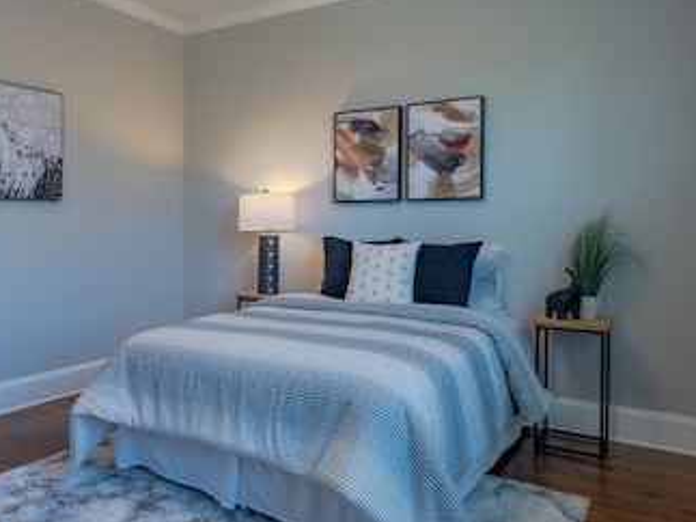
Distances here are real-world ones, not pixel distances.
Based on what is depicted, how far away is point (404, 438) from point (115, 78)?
3207 mm

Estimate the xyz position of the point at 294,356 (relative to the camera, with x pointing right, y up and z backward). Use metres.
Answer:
(-0.21, -0.35, -2.32)

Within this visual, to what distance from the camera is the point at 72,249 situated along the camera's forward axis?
3.78 meters

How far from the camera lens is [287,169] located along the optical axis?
4.36 m

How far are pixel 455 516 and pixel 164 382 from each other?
3.79 ft

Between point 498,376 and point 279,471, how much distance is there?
3.58 feet

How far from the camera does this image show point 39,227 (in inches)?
140

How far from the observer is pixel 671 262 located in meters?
3.48

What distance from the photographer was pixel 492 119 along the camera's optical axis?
12.4ft

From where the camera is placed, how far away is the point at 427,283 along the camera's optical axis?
3478 millimetres

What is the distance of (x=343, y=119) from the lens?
4.11m

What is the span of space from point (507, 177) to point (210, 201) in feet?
6.88

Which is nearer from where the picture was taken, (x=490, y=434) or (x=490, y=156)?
(x=490, y=434)

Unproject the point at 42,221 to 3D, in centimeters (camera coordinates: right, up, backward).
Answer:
(-188, 24, -355)

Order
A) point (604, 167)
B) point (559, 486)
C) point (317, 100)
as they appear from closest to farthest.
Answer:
point (559, 486)
point (604, 167)
point (317, 100)

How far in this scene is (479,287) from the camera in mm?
3578

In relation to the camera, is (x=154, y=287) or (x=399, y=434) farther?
(x=154, y=287)

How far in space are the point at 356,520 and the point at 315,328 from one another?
879 mm

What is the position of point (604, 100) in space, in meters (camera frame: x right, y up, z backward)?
(1.27, 0.83, -3.56)

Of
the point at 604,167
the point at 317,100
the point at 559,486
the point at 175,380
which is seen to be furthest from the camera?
the point at 317,100

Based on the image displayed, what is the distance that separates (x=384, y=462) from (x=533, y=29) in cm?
266

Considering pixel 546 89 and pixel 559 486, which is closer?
pixel 559 486

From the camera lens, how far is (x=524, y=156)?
3.73 metres
